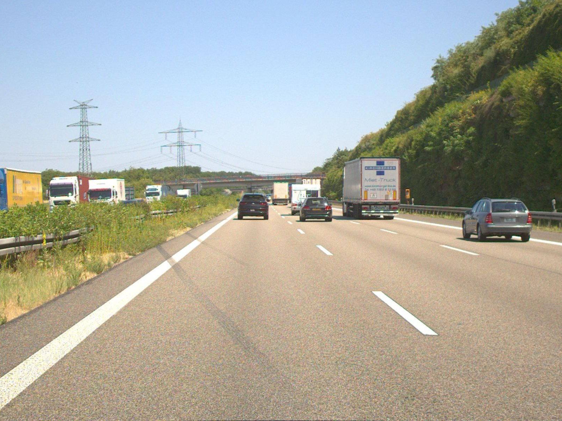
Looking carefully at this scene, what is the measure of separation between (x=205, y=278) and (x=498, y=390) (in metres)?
12.7

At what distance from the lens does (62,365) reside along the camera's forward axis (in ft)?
35.3

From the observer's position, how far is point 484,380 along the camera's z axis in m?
9.95

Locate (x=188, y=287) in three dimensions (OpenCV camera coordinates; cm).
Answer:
(-151, 125, 1969)

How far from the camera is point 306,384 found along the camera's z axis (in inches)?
381

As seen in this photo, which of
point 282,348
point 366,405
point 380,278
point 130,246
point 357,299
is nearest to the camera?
point 366,405

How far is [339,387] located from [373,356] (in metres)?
1.52

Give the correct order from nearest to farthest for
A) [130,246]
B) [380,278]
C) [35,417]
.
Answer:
[35,417] → [380,278] → [130,246]

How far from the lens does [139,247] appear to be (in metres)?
30.3

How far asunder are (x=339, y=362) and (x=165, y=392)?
7.02ft

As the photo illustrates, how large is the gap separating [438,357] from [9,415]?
4524 millimetres

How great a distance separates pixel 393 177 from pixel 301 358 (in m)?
65.7

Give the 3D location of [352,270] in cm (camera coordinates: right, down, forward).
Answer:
(146, 121, 2447)

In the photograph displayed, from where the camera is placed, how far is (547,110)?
2772 inches

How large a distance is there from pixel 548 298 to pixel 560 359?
6954 mm

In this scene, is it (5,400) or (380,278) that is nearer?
(5,400)

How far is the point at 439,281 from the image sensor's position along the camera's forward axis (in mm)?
21044

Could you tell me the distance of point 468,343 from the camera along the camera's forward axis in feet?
40.8

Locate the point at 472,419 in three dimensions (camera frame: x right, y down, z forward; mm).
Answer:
(1321, 1435, 8320)

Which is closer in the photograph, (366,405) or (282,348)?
(366,405)

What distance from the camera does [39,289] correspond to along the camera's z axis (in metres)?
17.3

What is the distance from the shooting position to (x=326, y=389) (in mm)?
9488

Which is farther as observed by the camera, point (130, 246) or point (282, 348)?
point (130, 246)
